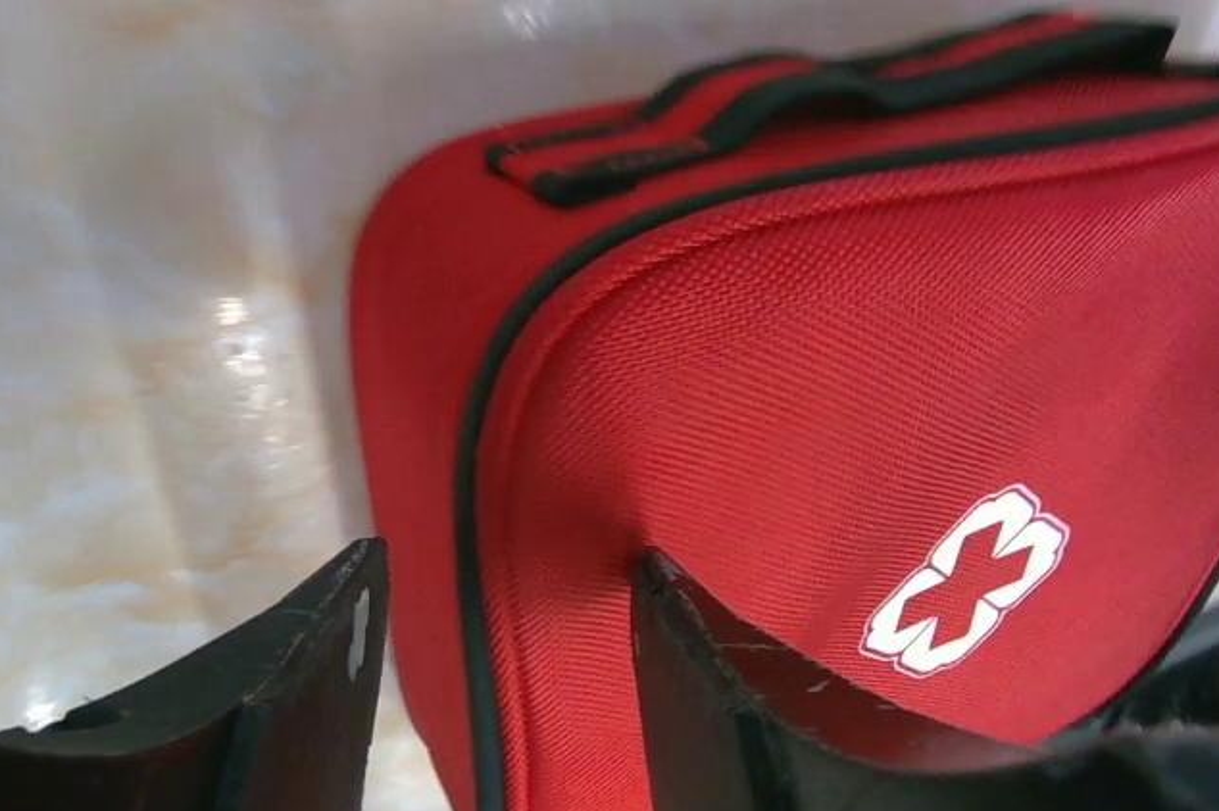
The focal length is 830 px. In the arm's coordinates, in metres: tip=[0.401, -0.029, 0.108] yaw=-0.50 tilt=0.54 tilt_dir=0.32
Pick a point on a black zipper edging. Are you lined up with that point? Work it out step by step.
Black zipper edging: at (1137, 123)
Where the gripper would land: (502, 569)
Offset right in the image ≈ 0.119 m
Offset up in the image ≈ 0.072 m
Image right, in the arm's axes = (cos(yaw), sin(yaw)) = (cos(-0.50), sin(-0.50)) = (0.878, -0.479)
Image up, in the arm's axes = (-sin(yaw), cos(yaw)) = (0.479, 0.878)
Move = offset right × image right + offset up × image up = 0.119 × (0.878, -0.479) + 0.072 × (0.479, 0.878) = (0.139, 0.006) m
Goal = tip + move = (0.401, -0.029) + (0.139, 0.006) = (0.540, -0.023) m
Distance to move = √(0.139² + 0.006²) = 0.139 m
Lined up (within 0.02 m)? 0.139 ≥ 0.02, so no
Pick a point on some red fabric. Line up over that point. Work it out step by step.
Red fabric: at (870, 346)
Where the gripper would land: (502, 569)
Offset right in the image ≈ 0.063 m
Offset up in the image ≈ 0.037 m
Image right, in the arm's axes = (cos(yaw), sin(yaw)) = (cos(-0.50), sin(-0.50)) = (0.878, -0.479)
Image up, in the arm's axes = (-sin(yaw), cos(yaw)) = (0.479, 0.878)
Move = offset right × image right + offset up × image up = 0.063 × (0.878, -0.479) + 0.037 × (0.479, 0.878) = (0.073, 0.002) m
Goal = tip + move = (0.401, -0.029) + (0.073, 0.002) = (0.474, -0.027) m
Distance to move = √(0.073² + 0.002²) = 0.073 m
Lined up before the move (within 0.02 m)? 0.073 ≥ 0.02, so no
